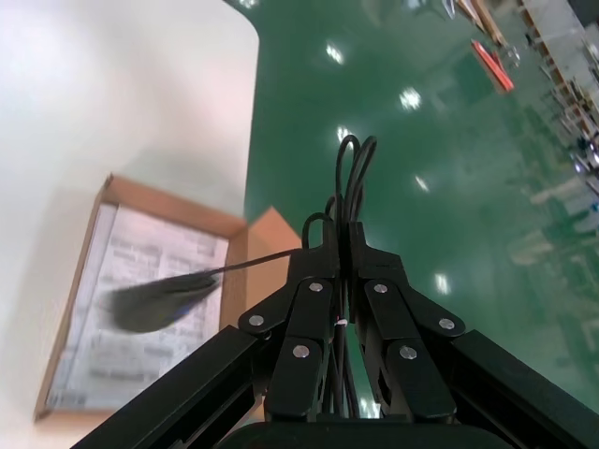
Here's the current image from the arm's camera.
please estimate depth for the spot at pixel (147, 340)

41.2 centimeters

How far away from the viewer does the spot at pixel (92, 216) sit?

43.0 centimeters

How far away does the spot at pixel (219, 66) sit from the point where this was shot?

63.0 centimeters

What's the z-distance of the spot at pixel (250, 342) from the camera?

9.5 centimeters

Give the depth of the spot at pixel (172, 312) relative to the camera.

43.8 centimeters

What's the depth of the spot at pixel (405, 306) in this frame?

10.6 centimeters

